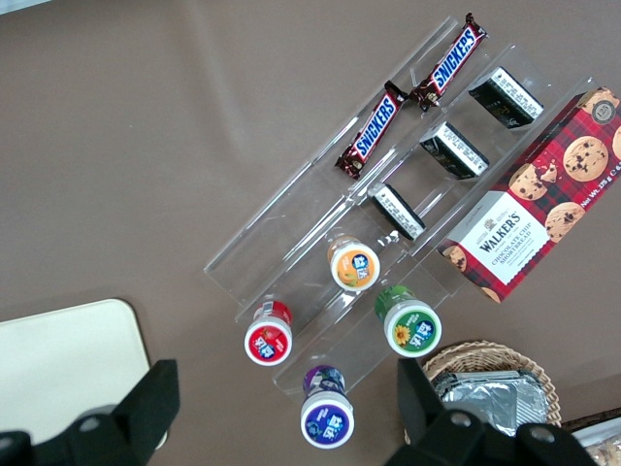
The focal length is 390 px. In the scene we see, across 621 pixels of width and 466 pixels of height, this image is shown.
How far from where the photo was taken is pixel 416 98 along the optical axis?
51.5 centimetres

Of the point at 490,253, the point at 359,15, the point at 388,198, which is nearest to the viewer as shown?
the point at 490,253

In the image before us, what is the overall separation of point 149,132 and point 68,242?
198mm

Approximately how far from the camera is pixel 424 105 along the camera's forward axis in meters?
0.514

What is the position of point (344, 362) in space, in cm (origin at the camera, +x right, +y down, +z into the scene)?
(4.3, 20.2, 58.7)

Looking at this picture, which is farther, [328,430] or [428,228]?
[428,228]

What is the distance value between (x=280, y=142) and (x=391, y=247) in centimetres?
22.3

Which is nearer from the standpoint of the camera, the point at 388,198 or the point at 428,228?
the point at 388,198

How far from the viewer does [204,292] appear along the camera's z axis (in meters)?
0.578

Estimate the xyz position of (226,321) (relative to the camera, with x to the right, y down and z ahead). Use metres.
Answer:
(-0.136, 0.139, 0.584)

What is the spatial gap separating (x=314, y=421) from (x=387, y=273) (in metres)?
0.233

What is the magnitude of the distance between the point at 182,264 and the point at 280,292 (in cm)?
15.1

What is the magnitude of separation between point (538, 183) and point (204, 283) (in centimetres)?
45.3

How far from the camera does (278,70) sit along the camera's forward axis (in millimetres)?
547

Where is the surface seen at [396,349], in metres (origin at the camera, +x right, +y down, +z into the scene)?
(0.082, 0.122, 0.394)

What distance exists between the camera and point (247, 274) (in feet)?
1.895

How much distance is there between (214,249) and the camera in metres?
0.570

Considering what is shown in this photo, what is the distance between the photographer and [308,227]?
570 mm

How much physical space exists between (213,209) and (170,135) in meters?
0.120

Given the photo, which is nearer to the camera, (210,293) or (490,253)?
(490,253)

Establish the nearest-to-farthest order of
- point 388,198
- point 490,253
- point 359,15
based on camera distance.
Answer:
point 490,253 → point 388,198 → point 359,15

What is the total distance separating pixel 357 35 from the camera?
0.547 metres

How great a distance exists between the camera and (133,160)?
55.1 centimetres
